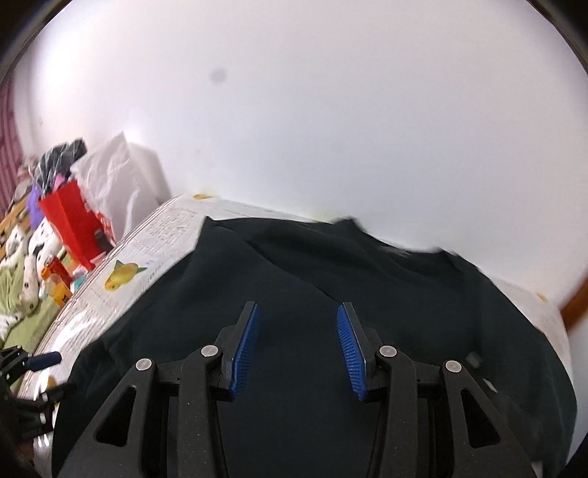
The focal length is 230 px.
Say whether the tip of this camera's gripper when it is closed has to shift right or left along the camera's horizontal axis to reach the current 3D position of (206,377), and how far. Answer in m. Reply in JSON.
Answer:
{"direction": "left", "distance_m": 0.032}

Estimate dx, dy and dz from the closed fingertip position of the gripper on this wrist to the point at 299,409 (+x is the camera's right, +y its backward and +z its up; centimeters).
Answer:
(-0.4, -3.6, -10.4)

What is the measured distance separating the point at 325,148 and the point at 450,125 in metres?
0.171

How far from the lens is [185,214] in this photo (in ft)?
1.176

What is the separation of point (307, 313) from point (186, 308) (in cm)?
12.6

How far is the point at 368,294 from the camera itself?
250 mm

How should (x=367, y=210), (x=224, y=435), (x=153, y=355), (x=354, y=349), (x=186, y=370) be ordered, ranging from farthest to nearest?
1. (x=367, y=210)
2. (x=153, y=355)
3. (x=224, y=435)
4. (x=354, y=349)
5. (x=186, y=370)

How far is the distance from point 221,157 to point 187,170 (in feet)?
0.335

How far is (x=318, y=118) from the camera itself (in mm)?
265

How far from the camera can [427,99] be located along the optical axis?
0.652 ft

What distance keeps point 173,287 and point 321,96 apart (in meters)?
0.294

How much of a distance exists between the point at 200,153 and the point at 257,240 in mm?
222

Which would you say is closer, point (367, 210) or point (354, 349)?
point (354, 349)

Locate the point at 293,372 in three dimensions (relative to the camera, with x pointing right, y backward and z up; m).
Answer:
(-0.008, -0.191, -0.115)

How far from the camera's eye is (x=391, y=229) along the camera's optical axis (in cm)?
32.0

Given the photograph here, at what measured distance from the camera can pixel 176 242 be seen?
31.0 centimetres

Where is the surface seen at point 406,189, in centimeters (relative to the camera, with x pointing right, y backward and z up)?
(14.0, -27.8, 8.0)

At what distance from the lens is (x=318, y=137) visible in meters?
0.281

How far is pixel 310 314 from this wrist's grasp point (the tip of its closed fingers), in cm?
9.9

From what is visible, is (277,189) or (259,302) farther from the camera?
(277,189)

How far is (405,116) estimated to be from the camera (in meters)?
0.223

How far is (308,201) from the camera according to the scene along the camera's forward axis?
0.345 m

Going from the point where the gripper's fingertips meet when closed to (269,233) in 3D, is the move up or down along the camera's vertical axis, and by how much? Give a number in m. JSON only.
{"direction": "up", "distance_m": 0.056}

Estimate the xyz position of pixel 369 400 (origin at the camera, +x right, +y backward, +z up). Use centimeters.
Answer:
(2.4, -6.5, -5.4)

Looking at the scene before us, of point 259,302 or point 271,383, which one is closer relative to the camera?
point 271,383

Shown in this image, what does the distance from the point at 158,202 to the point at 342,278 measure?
0.499 metres

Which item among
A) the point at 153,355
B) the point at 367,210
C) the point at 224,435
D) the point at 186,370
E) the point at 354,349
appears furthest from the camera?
the point at 367,210
